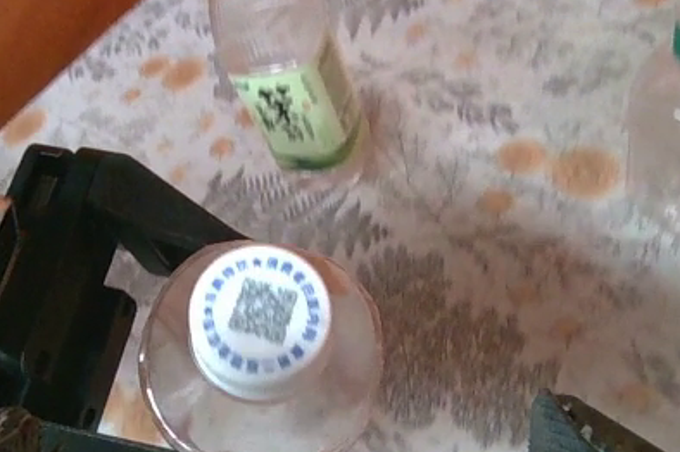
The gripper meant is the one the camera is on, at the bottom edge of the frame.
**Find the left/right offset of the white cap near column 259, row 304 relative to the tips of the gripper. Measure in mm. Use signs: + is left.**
5

